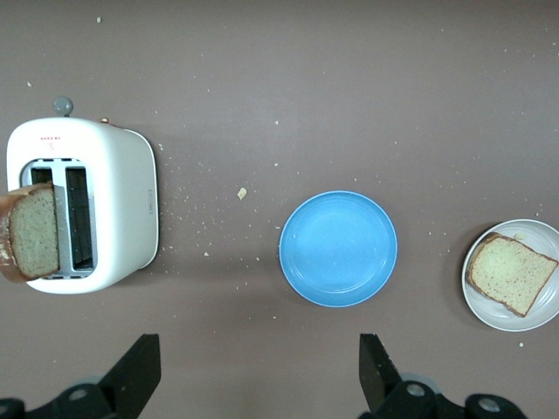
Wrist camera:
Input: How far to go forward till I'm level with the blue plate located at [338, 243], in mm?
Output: 419 millimeters
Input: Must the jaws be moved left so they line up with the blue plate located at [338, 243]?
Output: no
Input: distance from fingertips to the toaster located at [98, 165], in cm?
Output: 35 centimeters
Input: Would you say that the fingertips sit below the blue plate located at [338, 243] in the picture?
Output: yes
